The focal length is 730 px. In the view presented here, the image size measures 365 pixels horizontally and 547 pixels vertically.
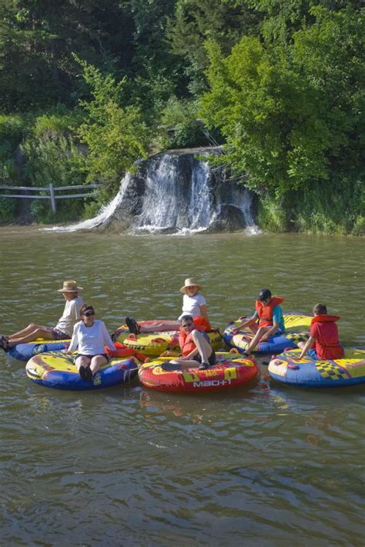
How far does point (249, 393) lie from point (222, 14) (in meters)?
27.1

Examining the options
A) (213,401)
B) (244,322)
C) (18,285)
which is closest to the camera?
(213,401)

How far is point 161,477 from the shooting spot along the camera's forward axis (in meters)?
7.95

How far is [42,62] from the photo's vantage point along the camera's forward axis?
39.5m

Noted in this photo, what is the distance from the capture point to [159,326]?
1302 cm

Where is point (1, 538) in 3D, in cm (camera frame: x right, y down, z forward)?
(-171, 251, 688)

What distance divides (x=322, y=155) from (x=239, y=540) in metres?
20.4

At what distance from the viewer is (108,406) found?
10.3 metres

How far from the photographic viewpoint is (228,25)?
34.3 meters

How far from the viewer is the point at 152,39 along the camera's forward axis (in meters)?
39.6

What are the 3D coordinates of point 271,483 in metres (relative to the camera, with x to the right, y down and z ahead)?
(0.94, 2.22, 7.69)

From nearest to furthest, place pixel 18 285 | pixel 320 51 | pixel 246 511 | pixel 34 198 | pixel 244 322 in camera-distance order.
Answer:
pixel 246 511 → pixel 244 322 → pixel 18 285 → pixel 320 51 → pixel 34 198

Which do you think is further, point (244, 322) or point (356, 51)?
point (356, 51)

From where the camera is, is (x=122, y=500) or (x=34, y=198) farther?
(x=34, y=198)

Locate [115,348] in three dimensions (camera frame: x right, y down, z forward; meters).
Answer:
(-1.07, 1.22, 11.75)

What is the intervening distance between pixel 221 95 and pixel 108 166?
7.04 meters

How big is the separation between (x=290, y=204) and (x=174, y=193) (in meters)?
4.98

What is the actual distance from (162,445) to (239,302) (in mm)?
7510

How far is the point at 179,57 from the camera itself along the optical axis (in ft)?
126

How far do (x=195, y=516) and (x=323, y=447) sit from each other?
2157 mm

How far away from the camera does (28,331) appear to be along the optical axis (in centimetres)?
1291

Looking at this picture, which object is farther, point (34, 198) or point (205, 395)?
point (34, 198)

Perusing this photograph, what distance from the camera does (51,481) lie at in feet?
26.1
